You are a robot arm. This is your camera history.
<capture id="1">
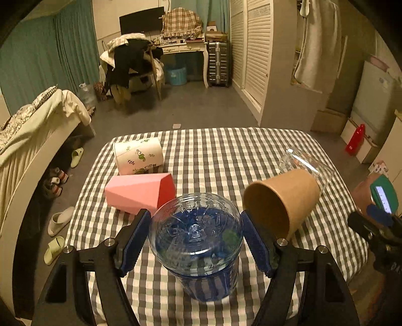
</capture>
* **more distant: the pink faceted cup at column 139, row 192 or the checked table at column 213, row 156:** checked table
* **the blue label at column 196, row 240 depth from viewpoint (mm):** 88
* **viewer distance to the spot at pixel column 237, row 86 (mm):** 1805
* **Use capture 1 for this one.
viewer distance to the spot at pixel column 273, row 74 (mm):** 870
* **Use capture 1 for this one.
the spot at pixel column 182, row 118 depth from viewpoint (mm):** 1431
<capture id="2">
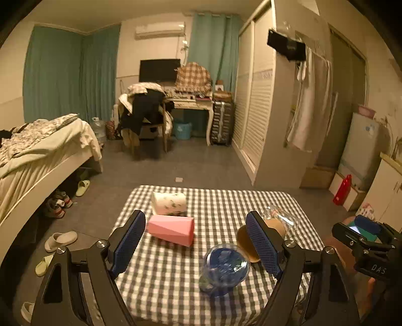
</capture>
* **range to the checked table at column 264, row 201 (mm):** 481
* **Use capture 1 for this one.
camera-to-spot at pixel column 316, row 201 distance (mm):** 159
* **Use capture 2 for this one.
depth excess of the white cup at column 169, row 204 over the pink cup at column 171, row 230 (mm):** 70
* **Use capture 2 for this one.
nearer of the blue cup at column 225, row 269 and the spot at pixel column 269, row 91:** blue cup at column 225, row 269
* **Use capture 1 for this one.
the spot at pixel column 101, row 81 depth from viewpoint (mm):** 2058
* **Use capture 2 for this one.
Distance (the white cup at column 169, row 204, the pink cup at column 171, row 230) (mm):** 83
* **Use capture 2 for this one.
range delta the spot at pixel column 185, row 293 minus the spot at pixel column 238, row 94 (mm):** -1964
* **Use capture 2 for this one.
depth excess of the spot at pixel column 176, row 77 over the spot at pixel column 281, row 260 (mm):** 2202
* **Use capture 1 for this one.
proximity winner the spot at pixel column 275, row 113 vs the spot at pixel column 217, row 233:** spot at pixel column 217, row 233
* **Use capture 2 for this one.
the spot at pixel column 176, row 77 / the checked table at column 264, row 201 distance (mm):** 2517
